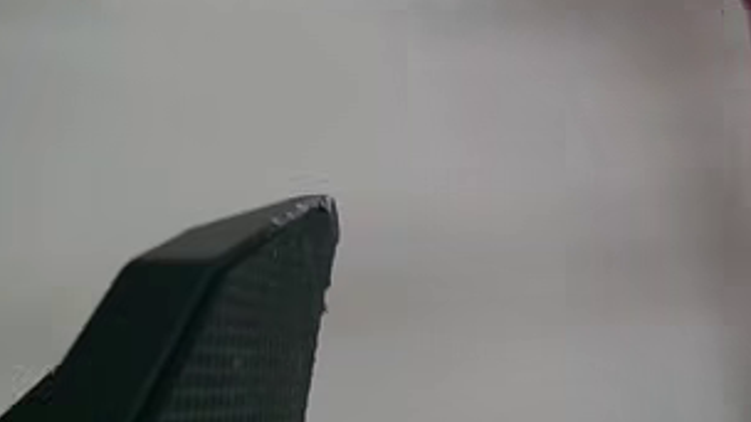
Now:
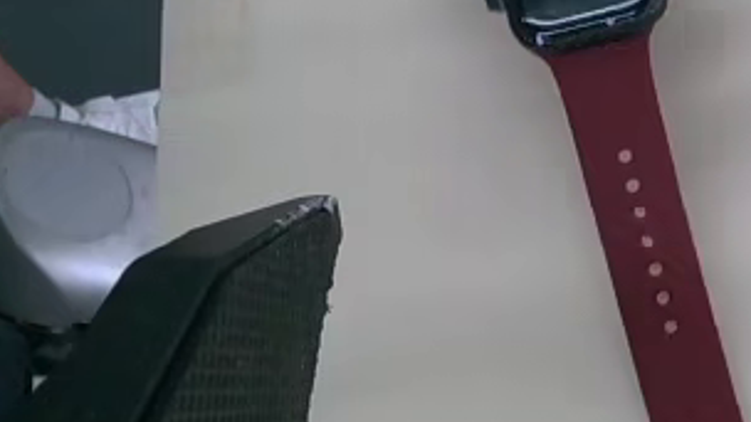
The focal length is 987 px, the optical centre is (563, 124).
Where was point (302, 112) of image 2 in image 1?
[153, 65]
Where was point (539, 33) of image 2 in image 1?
moved
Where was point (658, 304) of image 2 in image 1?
moved
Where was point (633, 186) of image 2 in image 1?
moved
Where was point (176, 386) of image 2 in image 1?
on the gripper
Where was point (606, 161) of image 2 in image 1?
moved
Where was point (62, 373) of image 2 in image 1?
on the gripper
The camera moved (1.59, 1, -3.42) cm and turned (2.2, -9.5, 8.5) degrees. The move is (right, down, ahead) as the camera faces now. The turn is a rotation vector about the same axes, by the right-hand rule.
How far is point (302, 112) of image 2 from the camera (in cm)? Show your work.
Match in image 1: (153, 65)
Lens distortion: small
Corrected for the turn = (153, 65) rotated by (-2.2, 9.5, -8.5) degrees = (333, 151)
Disparity in y = 151 − 112 = 39 px
Pixels from centre = 151 − 124 = 27 px
Depth = (focal length × move down − pixels from centre × move ahead) ÷ disparity = (987 × 1 − 27 × (-3.42)) ÷ 39 = (987 − (-92.34)) ÷ 39 = 1079.34 ÷ 39 = 27.7 cm
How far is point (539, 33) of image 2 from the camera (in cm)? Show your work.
Match in image 1: it moved, so can't triangulate
Depth by eye ≈ 19.7 cm
